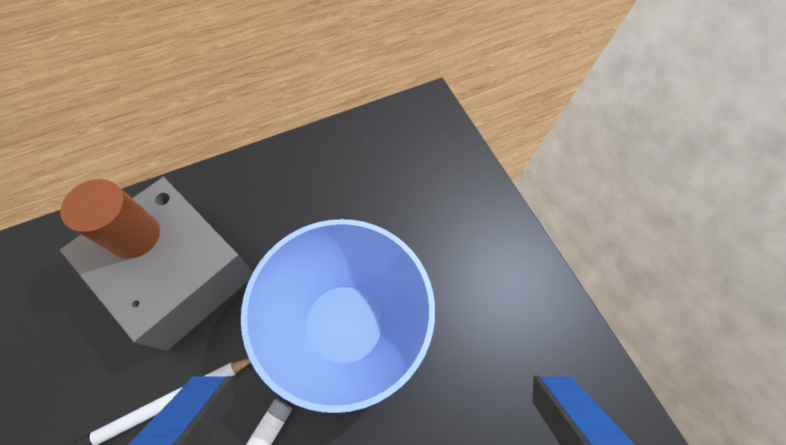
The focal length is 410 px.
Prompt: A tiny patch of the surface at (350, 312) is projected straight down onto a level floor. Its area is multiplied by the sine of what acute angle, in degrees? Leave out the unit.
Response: 90

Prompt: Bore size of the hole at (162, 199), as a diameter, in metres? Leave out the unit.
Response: 0.01

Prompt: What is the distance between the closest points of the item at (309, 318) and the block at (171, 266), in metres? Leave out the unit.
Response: 0.03

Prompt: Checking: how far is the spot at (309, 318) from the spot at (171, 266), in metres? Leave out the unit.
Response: 0.11

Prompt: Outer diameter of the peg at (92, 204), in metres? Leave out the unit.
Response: 0.04

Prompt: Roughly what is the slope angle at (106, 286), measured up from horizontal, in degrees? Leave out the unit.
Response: 0

